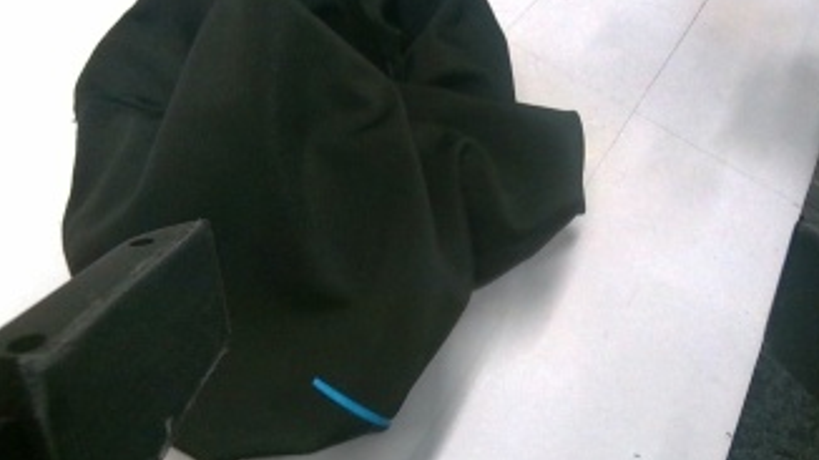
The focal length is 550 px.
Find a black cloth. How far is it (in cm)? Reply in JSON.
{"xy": [300, 114], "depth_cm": 17.4}
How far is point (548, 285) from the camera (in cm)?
24.9
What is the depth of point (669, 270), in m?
0.27
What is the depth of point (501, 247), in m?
0.21
